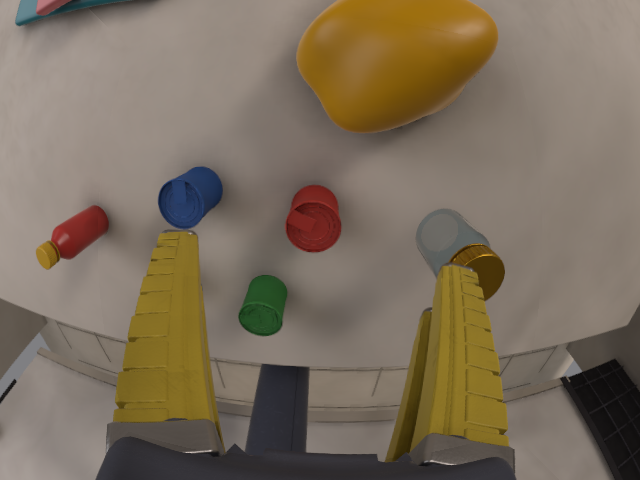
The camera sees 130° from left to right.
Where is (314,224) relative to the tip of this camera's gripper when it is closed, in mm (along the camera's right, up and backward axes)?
(-3, 36, -102)

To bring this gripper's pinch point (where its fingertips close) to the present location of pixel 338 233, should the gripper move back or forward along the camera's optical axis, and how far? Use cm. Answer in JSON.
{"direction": "forward", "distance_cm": 10.6}

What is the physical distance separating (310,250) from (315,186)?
6.8 cm

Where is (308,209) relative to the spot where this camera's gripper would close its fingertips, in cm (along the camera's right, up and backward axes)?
(-0.9, 4.9, -9.8)

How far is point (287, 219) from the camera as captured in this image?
0.799ft

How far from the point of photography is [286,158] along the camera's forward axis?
0.274 meters

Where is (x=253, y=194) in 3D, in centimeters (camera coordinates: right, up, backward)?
(-7.0, 4.8, -29.0)

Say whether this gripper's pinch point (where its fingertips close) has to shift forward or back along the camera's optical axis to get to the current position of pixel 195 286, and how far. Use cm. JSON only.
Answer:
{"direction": "back", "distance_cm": 5.2}

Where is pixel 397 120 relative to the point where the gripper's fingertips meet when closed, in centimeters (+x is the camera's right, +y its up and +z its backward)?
(5.9, 11.1, -4.8)

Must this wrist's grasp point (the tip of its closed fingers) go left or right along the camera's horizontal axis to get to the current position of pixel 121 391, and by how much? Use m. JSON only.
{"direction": "left", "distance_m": 0.046}

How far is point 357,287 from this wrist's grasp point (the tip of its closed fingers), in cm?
20.4

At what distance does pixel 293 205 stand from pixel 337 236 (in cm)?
4.9

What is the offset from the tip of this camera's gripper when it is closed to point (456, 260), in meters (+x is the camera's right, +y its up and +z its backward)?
(0.118, 0.005, -0.077)

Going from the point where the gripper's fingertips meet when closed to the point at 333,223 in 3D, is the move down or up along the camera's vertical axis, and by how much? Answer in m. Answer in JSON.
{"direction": "up", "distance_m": 0.037}

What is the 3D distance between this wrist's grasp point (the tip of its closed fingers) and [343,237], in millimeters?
170

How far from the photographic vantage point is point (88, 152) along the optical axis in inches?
10.31

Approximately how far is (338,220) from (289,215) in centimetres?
4.3

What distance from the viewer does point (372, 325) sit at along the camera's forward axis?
36.9cm

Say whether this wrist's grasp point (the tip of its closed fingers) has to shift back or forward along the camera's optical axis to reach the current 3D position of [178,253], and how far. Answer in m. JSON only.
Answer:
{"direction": "back", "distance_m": 0.036}

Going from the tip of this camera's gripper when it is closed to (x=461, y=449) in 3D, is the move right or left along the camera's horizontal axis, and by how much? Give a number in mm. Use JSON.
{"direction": "right", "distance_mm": 33}
